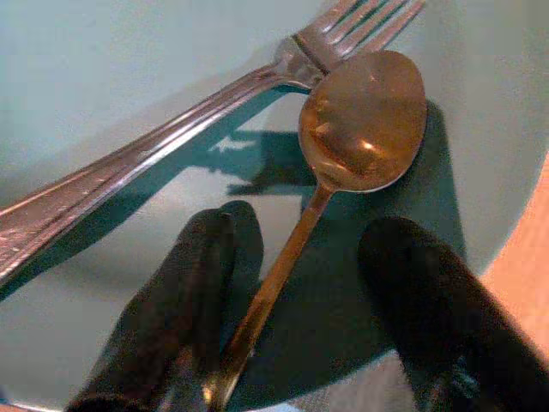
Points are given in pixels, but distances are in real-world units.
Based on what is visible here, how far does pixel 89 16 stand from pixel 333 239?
0.381 ft

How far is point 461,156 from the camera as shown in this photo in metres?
0.10

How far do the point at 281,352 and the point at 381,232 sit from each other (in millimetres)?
39

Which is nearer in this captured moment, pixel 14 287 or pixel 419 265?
pixel 419 265

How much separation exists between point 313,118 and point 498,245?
2.47 inches

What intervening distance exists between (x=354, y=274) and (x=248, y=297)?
3.0 centimetres

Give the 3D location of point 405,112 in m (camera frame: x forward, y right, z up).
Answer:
(0.111, 0.042, 0.028)

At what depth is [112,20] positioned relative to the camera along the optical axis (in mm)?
126

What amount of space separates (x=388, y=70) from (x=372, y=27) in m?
0.02

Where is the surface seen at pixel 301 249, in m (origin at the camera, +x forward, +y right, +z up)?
(0.104, 0.008, -0.014)

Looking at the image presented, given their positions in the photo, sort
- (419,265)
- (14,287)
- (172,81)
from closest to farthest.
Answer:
(419,265)
(14,287)
(172,81)

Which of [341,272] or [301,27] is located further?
[301,27]

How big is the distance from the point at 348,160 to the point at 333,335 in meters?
0.05

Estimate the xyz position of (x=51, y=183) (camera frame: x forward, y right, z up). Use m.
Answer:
(0.102, -0.065, 0.005)

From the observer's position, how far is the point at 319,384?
0.08 meters

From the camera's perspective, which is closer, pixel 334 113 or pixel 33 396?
pixel 33 396

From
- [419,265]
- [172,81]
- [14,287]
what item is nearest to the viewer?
[419,265]

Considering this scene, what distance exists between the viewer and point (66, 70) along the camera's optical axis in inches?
4.71

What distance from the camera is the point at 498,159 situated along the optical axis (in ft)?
0.31

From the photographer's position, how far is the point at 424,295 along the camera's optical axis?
69mm

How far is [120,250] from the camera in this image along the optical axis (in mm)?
101

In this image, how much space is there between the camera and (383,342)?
0.278 ft

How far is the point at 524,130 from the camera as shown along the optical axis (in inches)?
3.77
